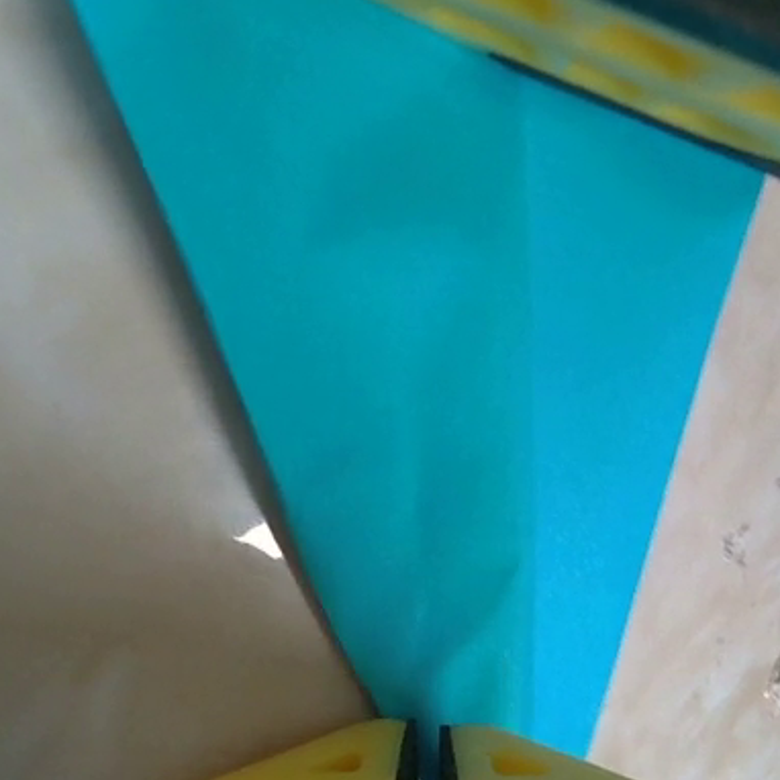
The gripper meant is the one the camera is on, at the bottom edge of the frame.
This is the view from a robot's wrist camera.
Q1. State the lateral offset of the cyan-blue paper sheet near (462, 268) with respect to the gripper tips.
A1. right 3 mm

Q2. How much should the hand move up or down, in its own frame, to line up with the cyan-blue paper sheet near (462, 268)?
A2. up 52 mm

Q3. How far forward of the tool tip is the cyan-blue paper sheet near (462, 268), along the tool axis?
A3. 22 mm

